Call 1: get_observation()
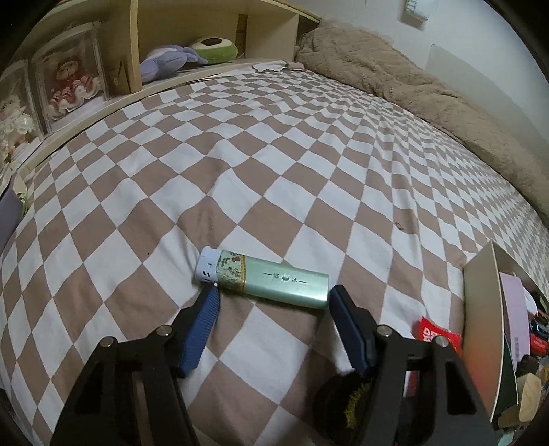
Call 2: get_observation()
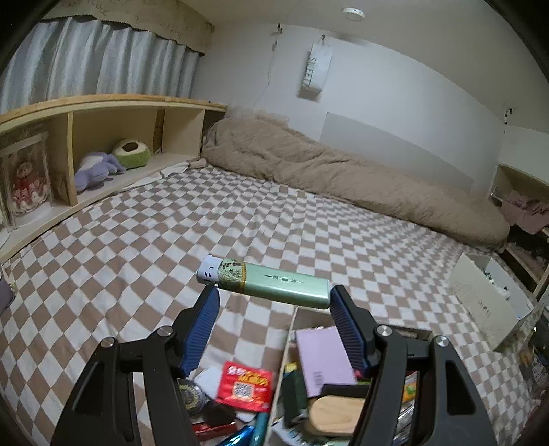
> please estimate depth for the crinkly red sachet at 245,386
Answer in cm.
20.5
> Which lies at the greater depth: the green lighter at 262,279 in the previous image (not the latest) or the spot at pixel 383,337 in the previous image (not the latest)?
green lighter at 262,279 in the previous image (not the latest)
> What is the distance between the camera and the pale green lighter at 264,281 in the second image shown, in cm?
11.7
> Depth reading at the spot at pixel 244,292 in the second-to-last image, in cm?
11.5
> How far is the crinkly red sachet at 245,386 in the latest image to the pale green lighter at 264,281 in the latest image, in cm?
18.1
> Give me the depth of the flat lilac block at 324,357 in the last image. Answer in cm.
22.5
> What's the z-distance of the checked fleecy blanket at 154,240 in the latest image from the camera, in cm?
40.5
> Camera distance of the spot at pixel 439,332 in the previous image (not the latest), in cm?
11.3
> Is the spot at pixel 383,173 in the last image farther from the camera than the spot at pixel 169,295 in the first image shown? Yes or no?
yes
